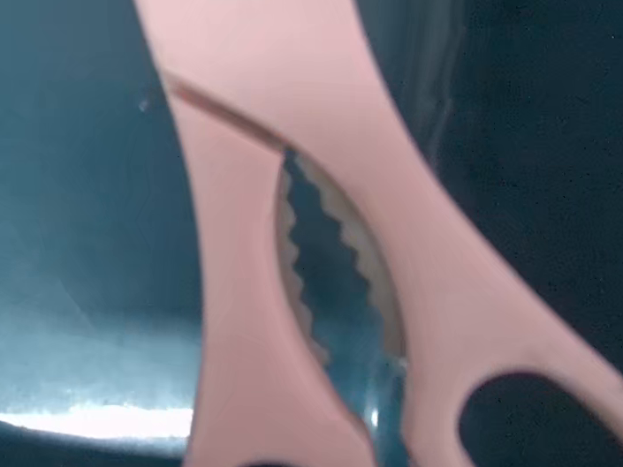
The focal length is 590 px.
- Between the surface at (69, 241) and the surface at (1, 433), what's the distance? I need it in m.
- 0.050 metres
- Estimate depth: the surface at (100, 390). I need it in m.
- 0.144 metres
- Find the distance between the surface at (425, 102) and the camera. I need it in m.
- 0.148 metres
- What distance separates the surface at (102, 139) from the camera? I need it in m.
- 0.131 metres
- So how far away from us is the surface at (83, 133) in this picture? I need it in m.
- 0.129 metres
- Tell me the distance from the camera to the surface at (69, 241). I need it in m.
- 0.134 metres
